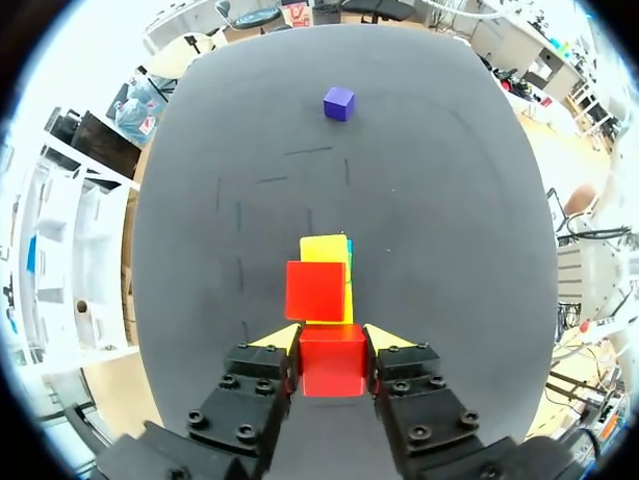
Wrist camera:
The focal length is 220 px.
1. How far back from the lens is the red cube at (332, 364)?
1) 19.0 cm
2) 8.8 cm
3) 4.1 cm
2
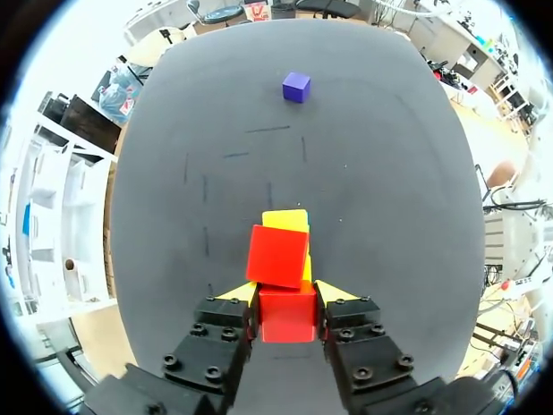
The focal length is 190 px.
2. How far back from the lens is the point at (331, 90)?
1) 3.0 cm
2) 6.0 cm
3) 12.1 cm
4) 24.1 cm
4
